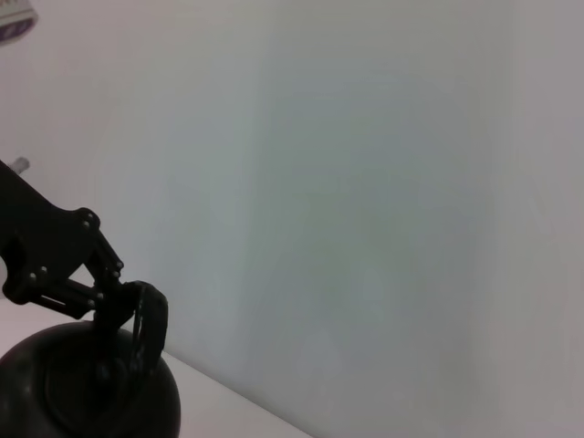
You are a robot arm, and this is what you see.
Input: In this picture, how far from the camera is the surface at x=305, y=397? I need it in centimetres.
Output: around 54.1 centimetres
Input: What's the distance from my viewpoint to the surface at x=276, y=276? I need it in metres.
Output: around 0.560 metres
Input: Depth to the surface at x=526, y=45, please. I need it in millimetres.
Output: around 387 millimetres
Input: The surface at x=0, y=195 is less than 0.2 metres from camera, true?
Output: no
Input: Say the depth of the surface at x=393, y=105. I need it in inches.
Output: around 18.1 inches
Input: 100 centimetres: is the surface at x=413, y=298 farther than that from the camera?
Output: no
